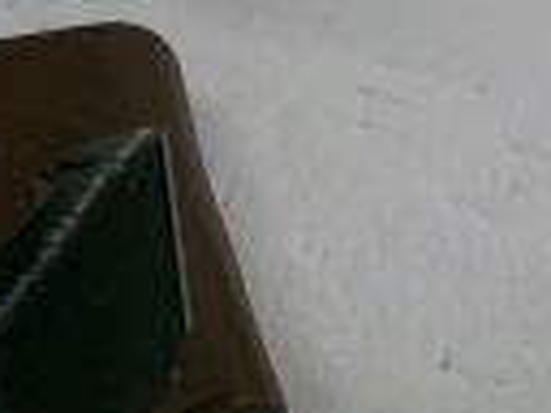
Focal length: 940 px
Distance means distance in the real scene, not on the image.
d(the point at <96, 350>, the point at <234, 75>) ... 134 mm
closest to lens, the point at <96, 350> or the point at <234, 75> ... The point at <96, 350>
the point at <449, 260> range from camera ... 173 mm
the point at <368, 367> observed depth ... 160 mm
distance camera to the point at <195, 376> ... 133 mm
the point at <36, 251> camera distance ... 85 mm
